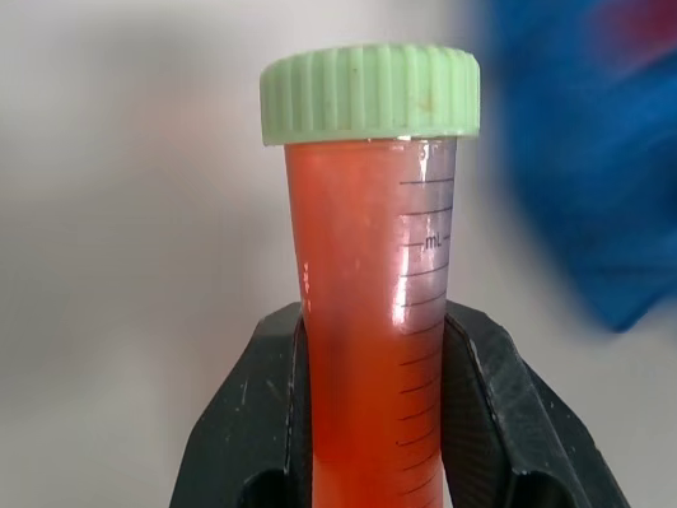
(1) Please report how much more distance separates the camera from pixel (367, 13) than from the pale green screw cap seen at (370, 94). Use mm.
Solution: 86
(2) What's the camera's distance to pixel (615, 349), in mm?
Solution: 170
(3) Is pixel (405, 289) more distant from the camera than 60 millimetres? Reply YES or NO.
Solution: YES.
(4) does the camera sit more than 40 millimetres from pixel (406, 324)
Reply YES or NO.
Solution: YES.
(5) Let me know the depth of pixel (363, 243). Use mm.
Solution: 74
